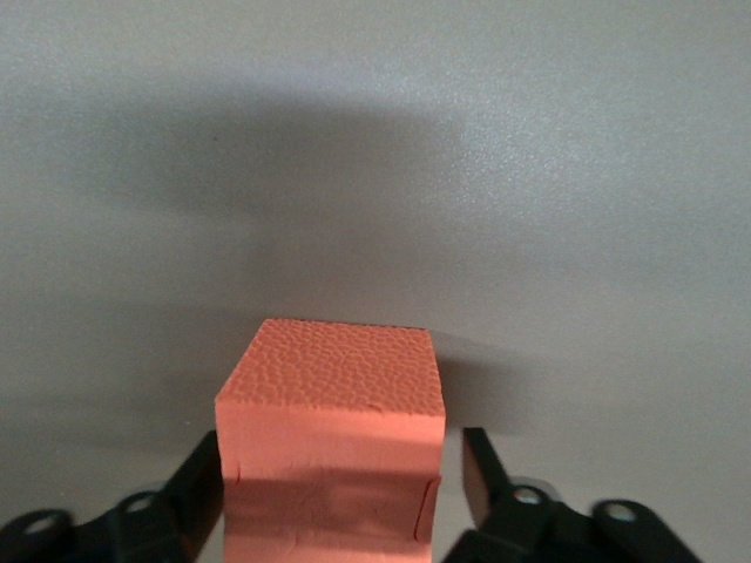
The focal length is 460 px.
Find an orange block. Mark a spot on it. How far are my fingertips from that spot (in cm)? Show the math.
Where the fingertips would meet: at (348, 448), depth ≈ 16.4 cm
Orange block: at (332, 415), depth ≈ 11.5 cm
Forward = object depth - fingertip depth = 11.5 - 16.4 = -4.9 cm
Right of the fingertips ≈ -0.1 cm
Down from the fingertips ≈ -2.6 cm
Distance = √(forward² + right² + down²) = √((-4.9)² + (-0.1)² + (-2.6)²) = 5.5 cm
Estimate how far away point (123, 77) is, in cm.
14.2
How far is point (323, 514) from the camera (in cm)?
12.3
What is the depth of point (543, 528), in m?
0.099
